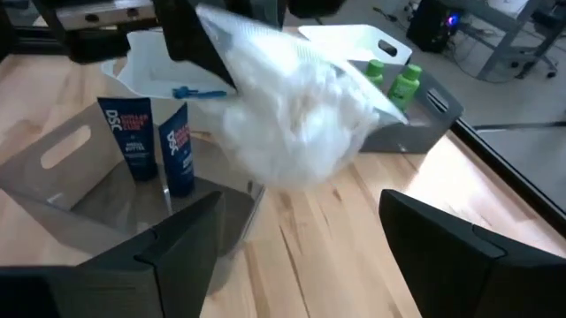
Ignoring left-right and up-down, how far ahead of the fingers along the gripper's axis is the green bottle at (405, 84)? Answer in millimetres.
355 mm
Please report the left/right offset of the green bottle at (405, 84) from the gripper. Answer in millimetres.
179 mm right
